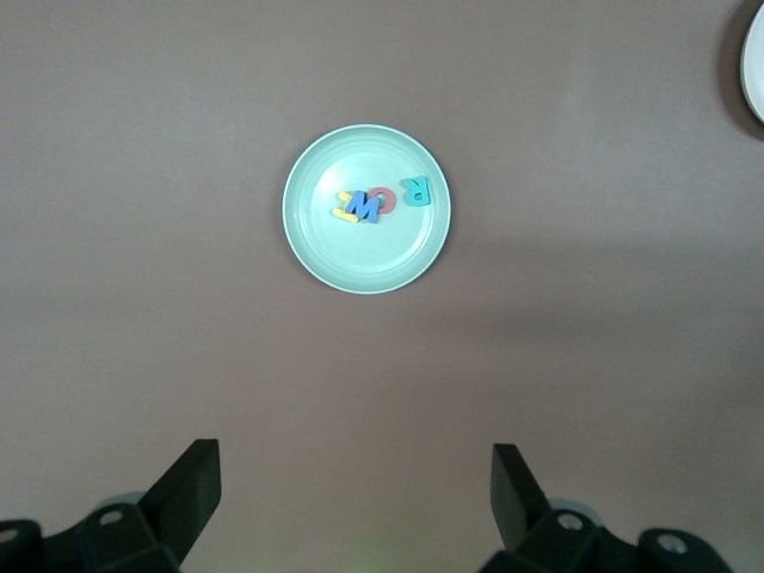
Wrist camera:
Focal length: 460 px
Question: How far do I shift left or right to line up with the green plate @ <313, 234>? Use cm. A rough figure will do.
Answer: Just about 8 centimeters left.

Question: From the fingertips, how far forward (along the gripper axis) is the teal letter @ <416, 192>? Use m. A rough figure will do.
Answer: 0.41 meters ahead.

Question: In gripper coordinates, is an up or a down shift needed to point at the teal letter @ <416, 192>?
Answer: Move up.

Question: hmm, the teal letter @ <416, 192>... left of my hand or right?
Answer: Easy: right.

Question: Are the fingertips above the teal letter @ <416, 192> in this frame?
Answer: No.

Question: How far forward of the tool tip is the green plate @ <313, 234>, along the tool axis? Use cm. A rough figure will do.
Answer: 41 centimeters forward.

